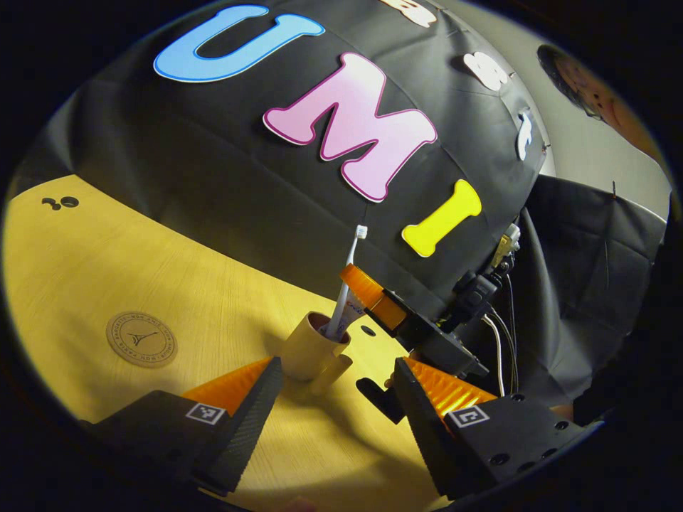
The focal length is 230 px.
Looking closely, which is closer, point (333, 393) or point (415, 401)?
point (415, 401)

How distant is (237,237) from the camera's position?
1.625 ft

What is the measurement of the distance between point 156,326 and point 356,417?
0.32 meters

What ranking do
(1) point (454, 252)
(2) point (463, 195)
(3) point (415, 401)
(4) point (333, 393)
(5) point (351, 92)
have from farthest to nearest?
(1) point (454, 252) → (2) point (463, 195) → (5) point (351, 92) → (4) point (333, 393) → (3) point (415, 401)

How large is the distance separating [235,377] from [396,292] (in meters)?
0.72

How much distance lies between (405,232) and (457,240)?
235mm

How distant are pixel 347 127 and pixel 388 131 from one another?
105 millimetres

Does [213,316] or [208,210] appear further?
[208,210]

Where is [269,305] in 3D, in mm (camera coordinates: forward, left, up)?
(460, 153, -119)

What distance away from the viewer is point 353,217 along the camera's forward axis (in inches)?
22.04

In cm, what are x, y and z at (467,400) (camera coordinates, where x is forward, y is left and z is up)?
(7.9, -6.3, -8.1)

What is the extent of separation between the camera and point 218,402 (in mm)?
76

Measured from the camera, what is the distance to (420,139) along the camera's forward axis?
19.41 inches

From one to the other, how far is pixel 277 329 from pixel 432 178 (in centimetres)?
57.7

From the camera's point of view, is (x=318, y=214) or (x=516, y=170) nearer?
(x=318, y=214)

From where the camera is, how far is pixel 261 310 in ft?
1.39

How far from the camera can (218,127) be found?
333 mm

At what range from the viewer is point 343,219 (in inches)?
21.83

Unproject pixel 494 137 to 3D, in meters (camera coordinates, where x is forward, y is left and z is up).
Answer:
(0.574, -0.542, 0.488)

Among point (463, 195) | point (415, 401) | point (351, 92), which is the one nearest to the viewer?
point (415, 401)

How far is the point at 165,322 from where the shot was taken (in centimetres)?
22.3

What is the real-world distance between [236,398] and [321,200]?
48.1 centimetres

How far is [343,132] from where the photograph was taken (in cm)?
42.6
